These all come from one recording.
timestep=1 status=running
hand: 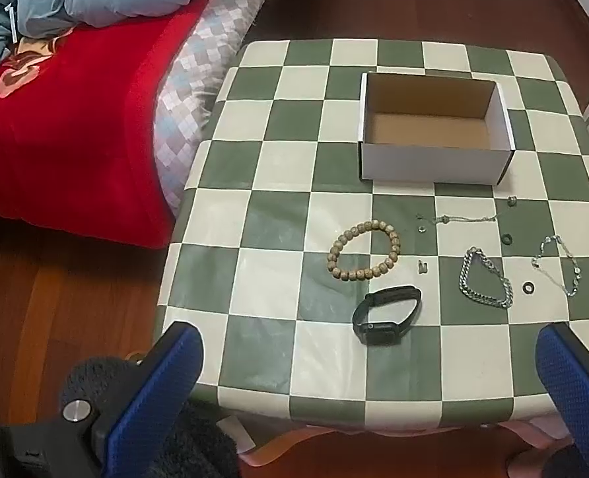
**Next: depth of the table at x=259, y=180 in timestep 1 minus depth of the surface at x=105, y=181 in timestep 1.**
-145 mm

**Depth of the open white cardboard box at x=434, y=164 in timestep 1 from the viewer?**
443 mm

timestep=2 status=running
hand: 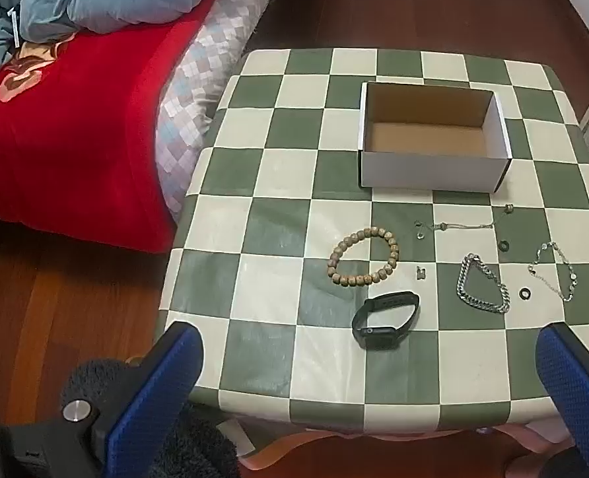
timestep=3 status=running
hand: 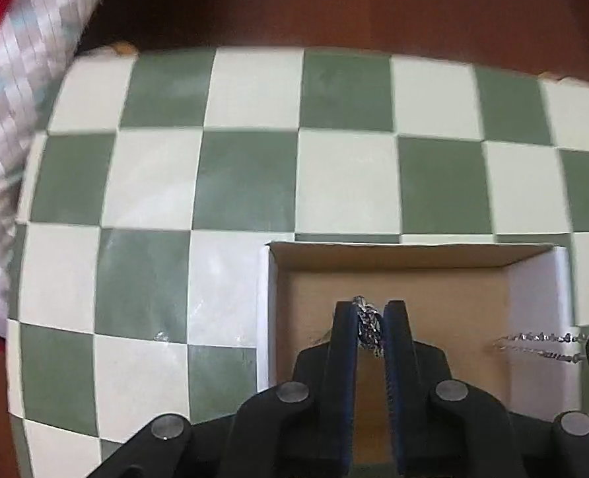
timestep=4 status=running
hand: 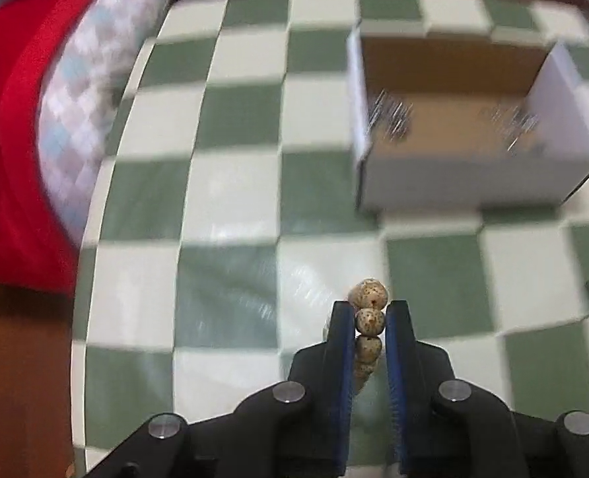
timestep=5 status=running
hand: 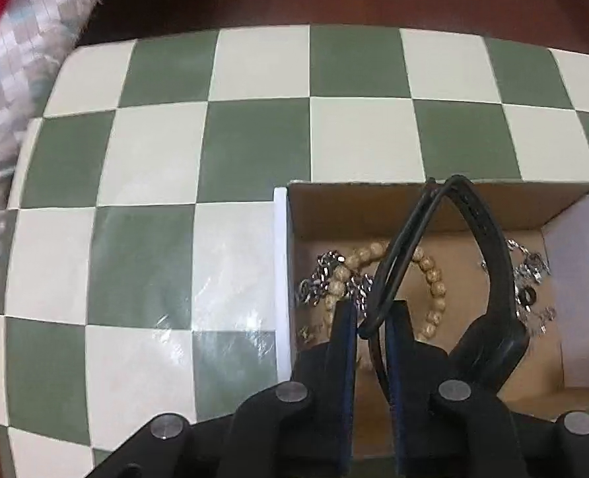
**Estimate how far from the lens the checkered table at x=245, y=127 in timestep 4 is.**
338 mm

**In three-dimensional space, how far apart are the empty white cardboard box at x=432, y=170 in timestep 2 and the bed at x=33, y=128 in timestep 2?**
677 mm

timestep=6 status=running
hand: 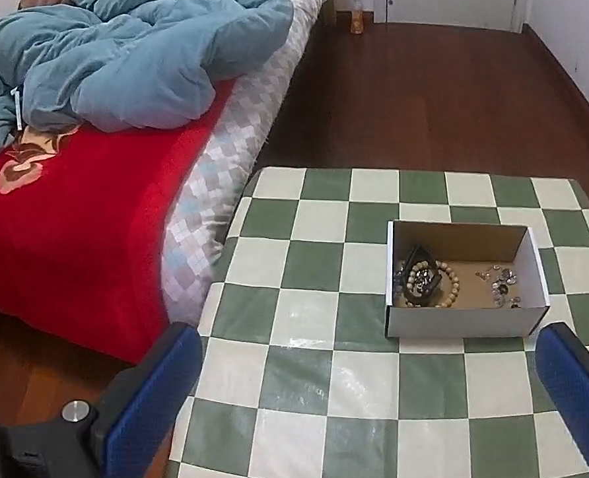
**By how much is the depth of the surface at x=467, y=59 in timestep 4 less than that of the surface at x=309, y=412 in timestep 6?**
117 mm

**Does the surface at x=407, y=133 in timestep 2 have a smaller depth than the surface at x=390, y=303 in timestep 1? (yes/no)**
no

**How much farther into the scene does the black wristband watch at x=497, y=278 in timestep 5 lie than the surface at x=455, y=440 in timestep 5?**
54 mm

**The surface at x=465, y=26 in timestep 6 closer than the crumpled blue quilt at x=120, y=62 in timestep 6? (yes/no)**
no

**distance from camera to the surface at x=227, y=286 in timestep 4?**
285 mm

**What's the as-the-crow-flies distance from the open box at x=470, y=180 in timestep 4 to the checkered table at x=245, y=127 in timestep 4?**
191 mm

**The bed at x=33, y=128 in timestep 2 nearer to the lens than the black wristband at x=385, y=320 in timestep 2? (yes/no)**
no

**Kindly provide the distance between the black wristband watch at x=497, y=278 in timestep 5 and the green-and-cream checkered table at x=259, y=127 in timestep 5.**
200 mm

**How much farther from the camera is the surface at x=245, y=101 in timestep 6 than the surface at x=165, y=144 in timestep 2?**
223 mm

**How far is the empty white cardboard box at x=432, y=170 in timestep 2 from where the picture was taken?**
451 mm

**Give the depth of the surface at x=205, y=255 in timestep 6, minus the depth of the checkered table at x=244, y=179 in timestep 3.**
285 mm

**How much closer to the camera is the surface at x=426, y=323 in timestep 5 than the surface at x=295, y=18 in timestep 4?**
163 mm

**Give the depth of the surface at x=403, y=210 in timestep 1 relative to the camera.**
464 mm

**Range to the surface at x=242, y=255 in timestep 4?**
294 mm

